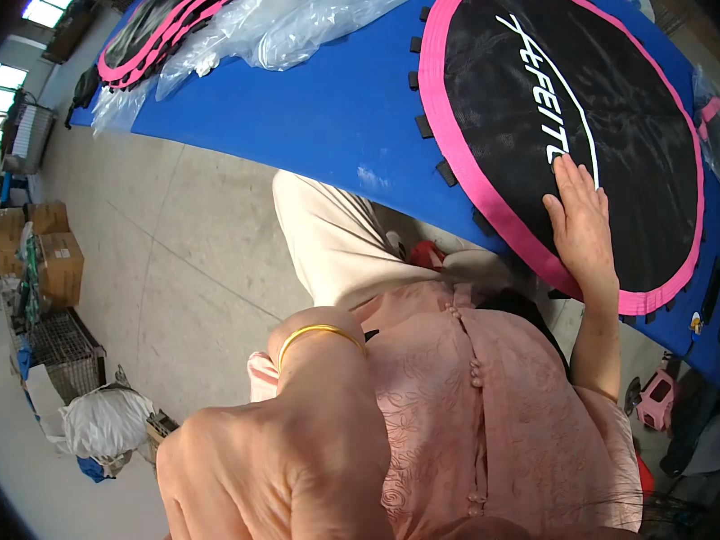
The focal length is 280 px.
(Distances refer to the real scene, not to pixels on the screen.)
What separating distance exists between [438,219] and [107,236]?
104.65 inches

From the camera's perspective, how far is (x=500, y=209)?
0.319 m

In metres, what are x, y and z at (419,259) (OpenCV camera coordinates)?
(0.207, -0.036, 0.948)

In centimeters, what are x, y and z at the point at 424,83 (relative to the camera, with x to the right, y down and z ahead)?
(8.8, -25.9, 31.4)

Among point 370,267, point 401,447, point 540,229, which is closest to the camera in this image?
point 401,447

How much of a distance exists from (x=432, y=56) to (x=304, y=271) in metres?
0.431

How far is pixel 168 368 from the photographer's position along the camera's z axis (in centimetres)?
129.9

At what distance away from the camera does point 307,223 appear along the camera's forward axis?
492mm

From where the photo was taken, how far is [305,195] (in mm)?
489

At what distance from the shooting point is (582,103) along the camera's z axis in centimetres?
27.3

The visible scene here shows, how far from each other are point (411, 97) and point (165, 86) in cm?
48.0

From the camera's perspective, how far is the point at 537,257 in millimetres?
313

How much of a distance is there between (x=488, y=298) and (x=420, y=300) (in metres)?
0.112

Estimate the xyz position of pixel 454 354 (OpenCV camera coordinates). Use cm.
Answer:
(9.0, 8.1, 24.7)

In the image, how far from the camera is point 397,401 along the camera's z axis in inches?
7.96

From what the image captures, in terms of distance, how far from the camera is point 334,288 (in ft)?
1.586

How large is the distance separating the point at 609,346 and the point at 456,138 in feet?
1.145

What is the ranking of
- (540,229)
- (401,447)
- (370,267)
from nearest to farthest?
1. (401,447)
2. (540,229)
3. (370,267)

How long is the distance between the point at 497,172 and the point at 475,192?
0.155 feet

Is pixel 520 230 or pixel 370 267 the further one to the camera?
pixel 370 267

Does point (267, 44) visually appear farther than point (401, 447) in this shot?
Yes

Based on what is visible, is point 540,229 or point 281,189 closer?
point 540,229

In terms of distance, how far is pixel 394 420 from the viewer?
0.627 ft
